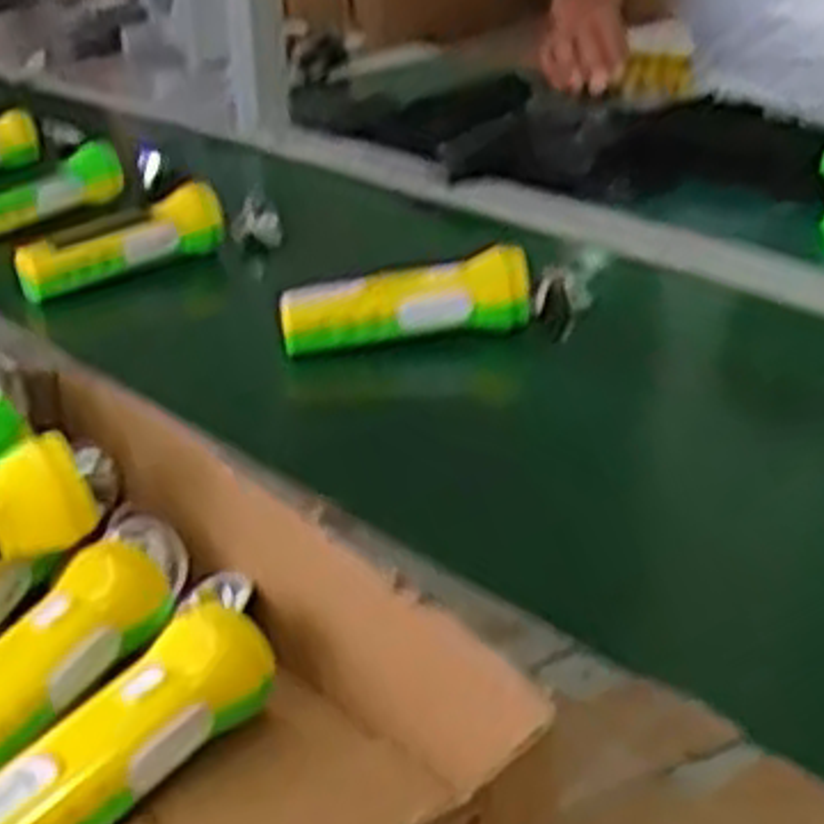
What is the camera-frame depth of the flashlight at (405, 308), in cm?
98.4
